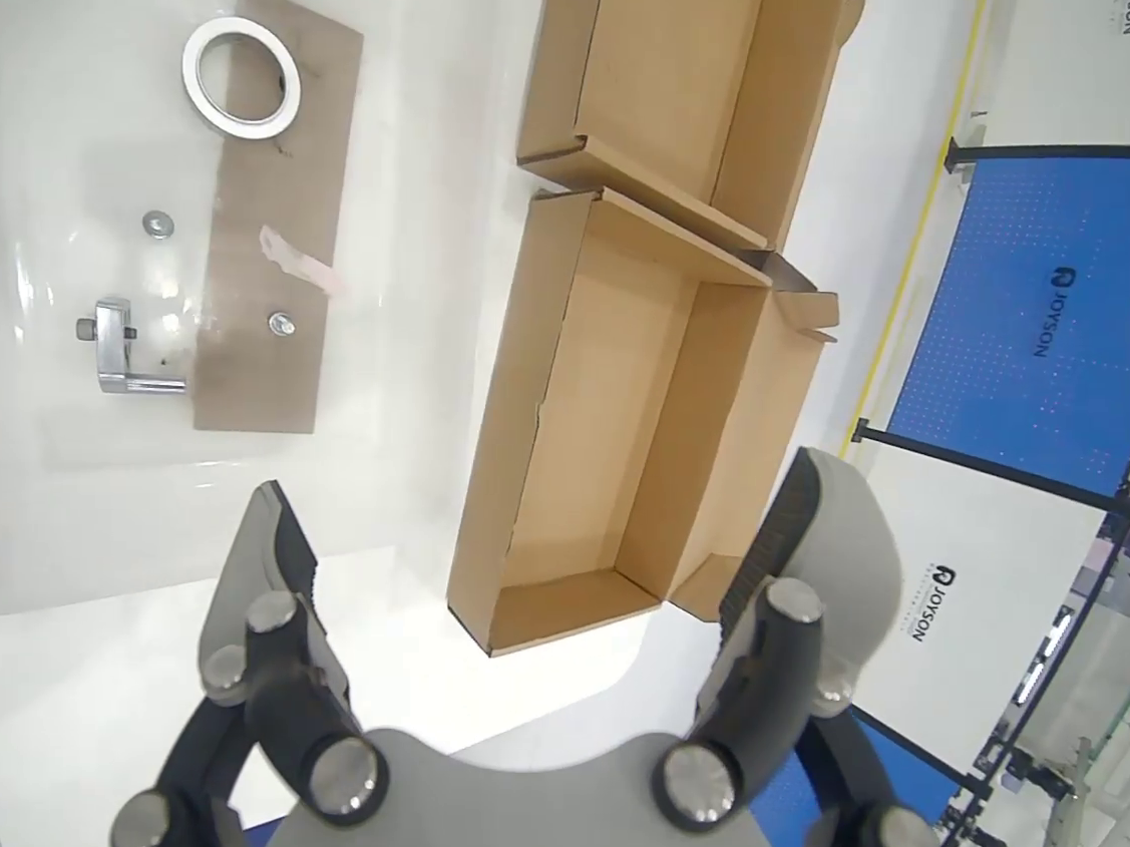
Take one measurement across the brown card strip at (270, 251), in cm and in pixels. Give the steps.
Real size ≈ 21.7 cm
Edge pixels: (249, 430), (301, 7)
Size in pixels = √((301 − 249)² + (430 − 7)²) = 426 px
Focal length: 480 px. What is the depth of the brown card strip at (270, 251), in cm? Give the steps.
Distance from the camera = focal length × real size / size in pixels = 480 × 21.7 / 426 = 24.5 cm
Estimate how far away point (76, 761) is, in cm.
26.3
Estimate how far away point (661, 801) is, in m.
0.055
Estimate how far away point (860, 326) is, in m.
2.438
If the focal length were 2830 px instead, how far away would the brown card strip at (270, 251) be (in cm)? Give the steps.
Distance from the camera = focal length × real size / size in pixels = 2830 × 21.7 / 426 = 144.2 cm
